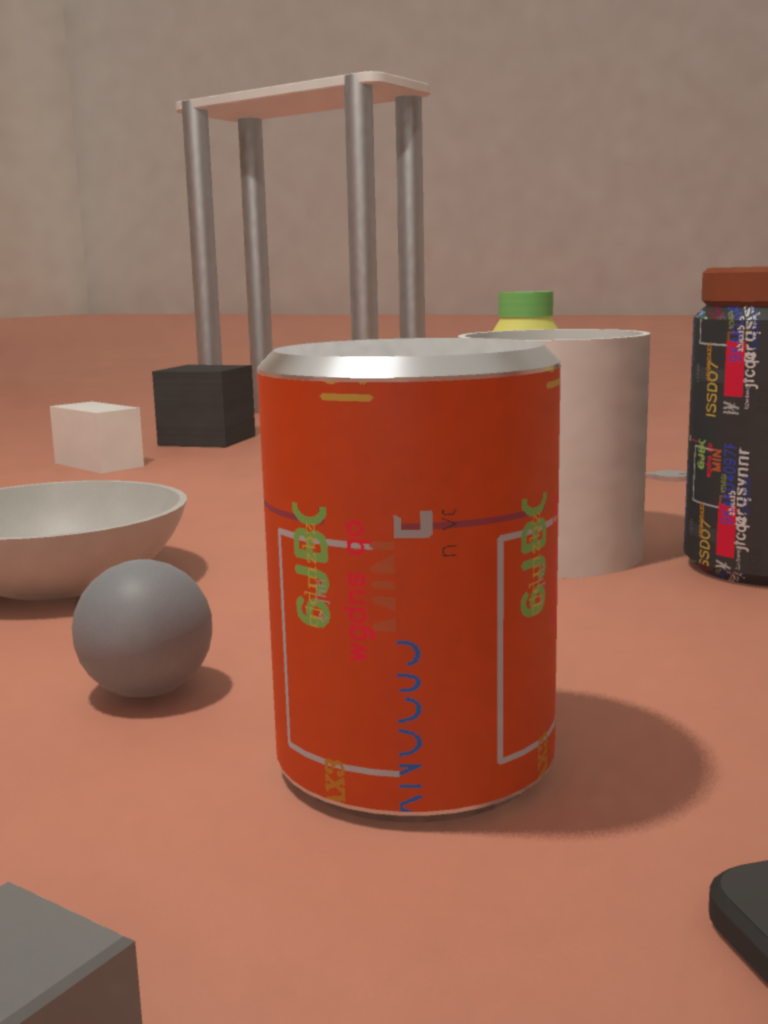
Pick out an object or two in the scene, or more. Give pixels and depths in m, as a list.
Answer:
- can [412, 570]: 0.228 m
- cube [204, 405]: 0.798 m

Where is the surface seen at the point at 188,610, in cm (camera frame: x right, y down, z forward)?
(-5.9, 3.0, 31.1)

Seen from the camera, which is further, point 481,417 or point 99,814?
point 99,814

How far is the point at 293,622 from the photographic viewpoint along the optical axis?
0.803 feet

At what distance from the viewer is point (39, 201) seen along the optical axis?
418.7cm

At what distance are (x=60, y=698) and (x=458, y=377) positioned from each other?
0.180 meters

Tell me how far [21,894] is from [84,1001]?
26mm

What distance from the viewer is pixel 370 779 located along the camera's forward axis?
241 mm

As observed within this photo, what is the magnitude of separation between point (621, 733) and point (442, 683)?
0.081m

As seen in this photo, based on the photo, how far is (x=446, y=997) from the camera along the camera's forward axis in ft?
0.610

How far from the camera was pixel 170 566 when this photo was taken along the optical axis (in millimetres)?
321

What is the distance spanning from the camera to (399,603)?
22.9cm

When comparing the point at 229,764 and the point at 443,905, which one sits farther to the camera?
the point at 229,764

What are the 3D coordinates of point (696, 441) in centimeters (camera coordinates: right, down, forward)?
(13.0, -2.9, 43.0)

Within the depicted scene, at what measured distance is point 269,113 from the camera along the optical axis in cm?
91.9

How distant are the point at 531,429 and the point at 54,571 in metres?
0.236

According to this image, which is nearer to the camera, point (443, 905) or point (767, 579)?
point (443, 905)

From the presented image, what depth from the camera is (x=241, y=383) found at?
2.706 ft
